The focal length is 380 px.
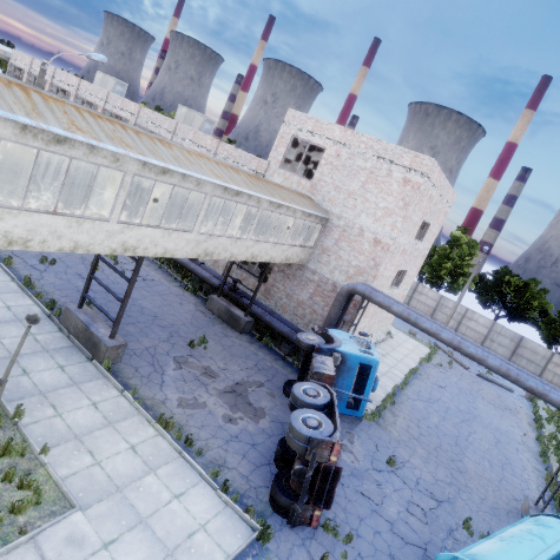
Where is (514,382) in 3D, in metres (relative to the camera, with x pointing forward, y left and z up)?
(14.96, -9.50, -4.09)

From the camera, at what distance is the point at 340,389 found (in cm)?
1559

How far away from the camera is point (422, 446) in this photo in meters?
17.6

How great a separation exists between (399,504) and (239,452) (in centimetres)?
593

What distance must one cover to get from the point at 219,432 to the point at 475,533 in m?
9.75

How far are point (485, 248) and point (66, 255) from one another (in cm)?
3472

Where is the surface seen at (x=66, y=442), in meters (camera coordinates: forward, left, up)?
(10.67, 5.60, -4.25)

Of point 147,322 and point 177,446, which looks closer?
point 177,446

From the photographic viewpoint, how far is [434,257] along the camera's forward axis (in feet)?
144

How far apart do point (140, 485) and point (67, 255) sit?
15.0 meters

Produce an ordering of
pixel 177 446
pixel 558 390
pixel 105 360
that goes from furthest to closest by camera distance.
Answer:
pixel 558 390 > pixel 105 360 > pixel 177 446

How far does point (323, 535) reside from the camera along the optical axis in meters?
11.1

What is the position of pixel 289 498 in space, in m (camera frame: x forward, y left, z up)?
(10.95, -0.31, -6.03)

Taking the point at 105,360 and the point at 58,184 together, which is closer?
the point at 58,184

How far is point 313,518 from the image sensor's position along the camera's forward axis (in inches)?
429

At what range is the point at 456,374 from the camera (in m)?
29.7

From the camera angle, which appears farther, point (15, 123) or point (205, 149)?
point (205, 149)

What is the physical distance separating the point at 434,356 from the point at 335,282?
1571 cm

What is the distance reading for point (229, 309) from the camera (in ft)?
69.3

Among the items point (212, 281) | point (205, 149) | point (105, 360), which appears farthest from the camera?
point (205, 149)

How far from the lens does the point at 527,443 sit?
2260 centimetres

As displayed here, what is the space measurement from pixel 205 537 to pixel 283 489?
239cm

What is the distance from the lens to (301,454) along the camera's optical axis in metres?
10.5
